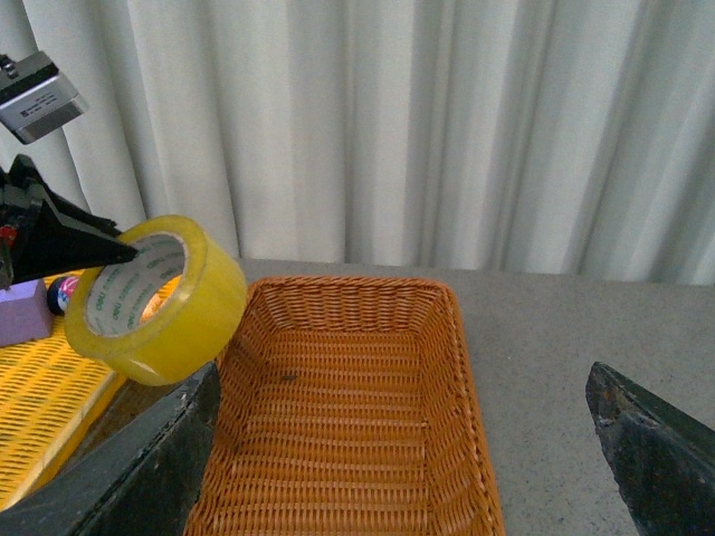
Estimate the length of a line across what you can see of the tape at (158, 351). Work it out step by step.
Physical span ≈ 9.6 cm
Edge pixels: (104, 361), (217, 244)
Span in pixels = √((217 − 104)² + (361 − 244)²) = 163 px
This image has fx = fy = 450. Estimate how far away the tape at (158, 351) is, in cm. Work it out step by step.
Distance = focal length × physical span / span in pixels = 450 × 9.6 / 163 = 26.5 cm
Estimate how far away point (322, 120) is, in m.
0.593
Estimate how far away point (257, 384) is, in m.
0.455
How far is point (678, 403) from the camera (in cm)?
45.6
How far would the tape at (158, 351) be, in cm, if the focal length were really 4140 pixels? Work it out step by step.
Distance = focal length × physical span / span in pixels = 4140 × 9.6 / 163 = 243.8 cm
